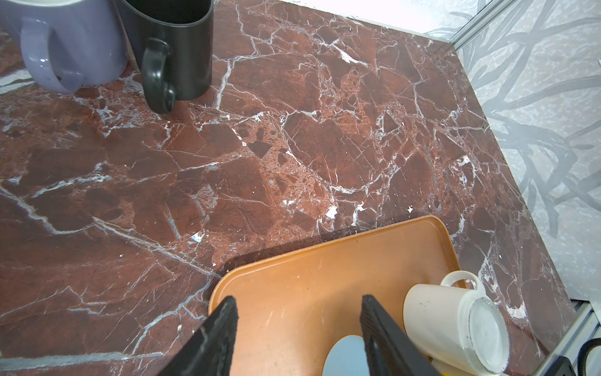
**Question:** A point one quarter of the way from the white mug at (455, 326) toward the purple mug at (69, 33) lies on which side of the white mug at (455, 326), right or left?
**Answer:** Left.

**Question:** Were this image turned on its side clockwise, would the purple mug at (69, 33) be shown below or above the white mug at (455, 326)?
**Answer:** Above.

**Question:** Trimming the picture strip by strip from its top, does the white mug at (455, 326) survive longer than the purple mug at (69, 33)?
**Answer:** Yes.

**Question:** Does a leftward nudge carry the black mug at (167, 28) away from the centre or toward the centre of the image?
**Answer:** Away from the centre.

